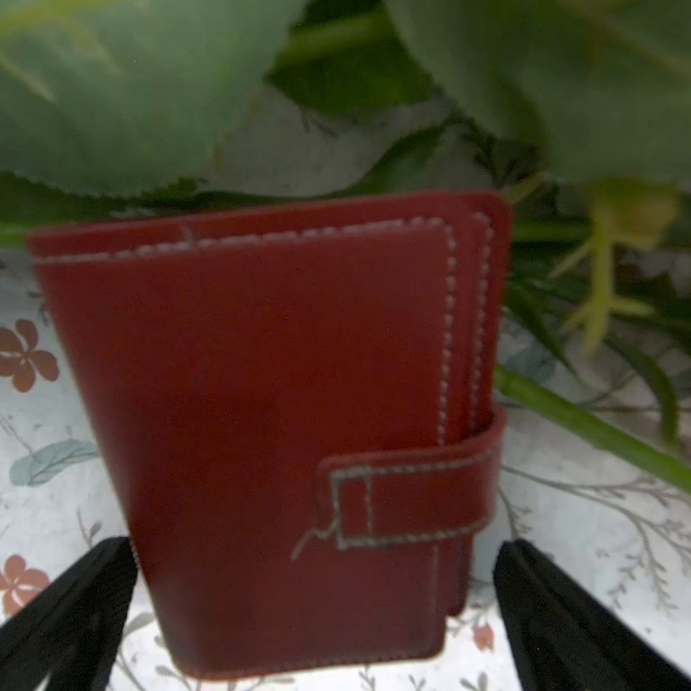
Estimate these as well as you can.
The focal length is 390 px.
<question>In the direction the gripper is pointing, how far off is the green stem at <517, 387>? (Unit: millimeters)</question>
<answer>Looks like 9 mm.</answer>
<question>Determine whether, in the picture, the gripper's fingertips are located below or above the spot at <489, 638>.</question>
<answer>In the picture, the gripper's fingertips are above the spot at <489, 638>.</answer>
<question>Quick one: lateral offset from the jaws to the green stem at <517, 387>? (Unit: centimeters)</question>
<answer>Just about 4.3 cm to the right.</answer>
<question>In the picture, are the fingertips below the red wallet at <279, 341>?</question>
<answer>Yes.</answer>
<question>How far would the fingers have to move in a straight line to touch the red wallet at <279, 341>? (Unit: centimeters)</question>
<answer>6.0 cm.</answer>
